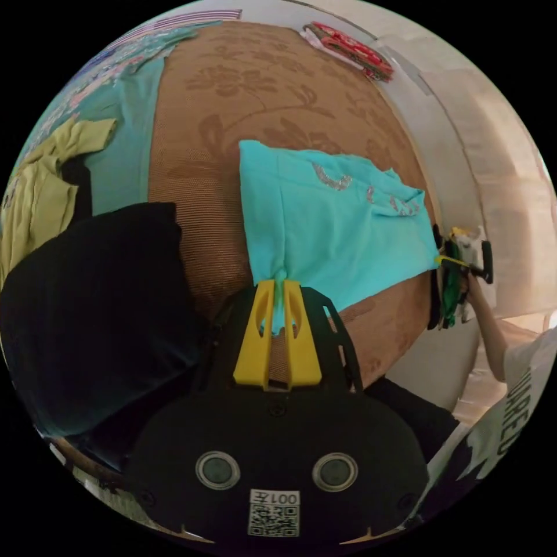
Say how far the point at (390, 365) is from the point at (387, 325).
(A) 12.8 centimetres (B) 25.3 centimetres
(A) 12.8 centimetres
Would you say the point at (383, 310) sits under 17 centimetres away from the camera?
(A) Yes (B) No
(B) No
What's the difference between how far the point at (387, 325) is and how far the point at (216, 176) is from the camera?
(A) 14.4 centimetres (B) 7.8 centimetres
(A) 14.4 centimetres
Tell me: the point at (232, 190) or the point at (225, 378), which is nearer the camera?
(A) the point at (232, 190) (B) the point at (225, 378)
(B) the point at (225, 378)
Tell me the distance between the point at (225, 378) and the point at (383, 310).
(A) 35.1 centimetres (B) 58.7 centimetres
(A) 35.1 centimetres
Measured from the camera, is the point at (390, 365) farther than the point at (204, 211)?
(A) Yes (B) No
(A) Yes
